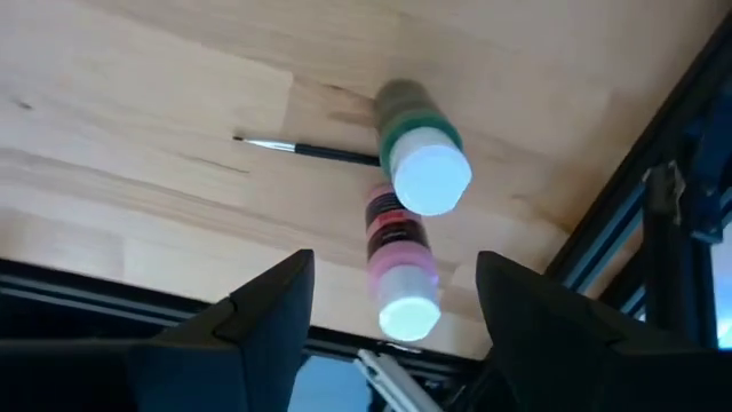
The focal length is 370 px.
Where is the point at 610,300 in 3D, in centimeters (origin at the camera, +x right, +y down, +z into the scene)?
(18.0, 7.1, 26.9)

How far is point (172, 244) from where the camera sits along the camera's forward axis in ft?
0.851

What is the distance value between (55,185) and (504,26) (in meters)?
0.287

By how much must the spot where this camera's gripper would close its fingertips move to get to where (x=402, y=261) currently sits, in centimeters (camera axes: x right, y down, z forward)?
(0.7, 0.9, 6.4)

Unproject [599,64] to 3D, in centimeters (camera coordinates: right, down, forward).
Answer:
(13.1, -7.7, 20.4)

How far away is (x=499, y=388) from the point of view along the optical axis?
0.301 metres

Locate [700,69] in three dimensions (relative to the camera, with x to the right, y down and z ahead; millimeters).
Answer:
(182, -72, 200)

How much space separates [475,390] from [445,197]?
0.802 feet

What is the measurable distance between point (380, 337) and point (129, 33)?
26.9cm

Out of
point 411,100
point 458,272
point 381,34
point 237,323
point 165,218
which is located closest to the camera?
point 237,323

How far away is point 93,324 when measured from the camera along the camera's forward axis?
0.290 metres

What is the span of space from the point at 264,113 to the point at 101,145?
0.339 ft

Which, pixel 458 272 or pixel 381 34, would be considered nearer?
pixel 381 34

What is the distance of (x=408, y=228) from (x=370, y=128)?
0.217ft

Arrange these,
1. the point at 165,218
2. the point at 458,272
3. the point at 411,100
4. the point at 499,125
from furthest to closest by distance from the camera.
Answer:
the point at 458,272 > the point at 165,218 > the point at 499,125 > the point at 411,100

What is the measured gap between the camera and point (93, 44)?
195 millimetres

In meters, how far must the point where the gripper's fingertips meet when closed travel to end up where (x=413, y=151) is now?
0.042

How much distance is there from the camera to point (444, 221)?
25.3 centimetres

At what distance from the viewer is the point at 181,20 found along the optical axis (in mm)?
190

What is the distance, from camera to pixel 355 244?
0.858 feet

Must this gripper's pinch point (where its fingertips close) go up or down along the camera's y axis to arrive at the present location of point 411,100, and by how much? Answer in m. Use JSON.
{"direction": "up", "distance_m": 0.067}

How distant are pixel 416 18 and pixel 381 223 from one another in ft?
0.356

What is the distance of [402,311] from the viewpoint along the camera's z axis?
6.26 inches

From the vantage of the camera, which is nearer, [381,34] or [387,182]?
[381,34]

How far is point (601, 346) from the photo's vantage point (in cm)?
5.8

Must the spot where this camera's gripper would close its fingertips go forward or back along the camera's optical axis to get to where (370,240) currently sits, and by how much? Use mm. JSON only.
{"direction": "forward", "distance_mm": 91}

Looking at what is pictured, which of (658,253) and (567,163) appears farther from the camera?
(567,163)
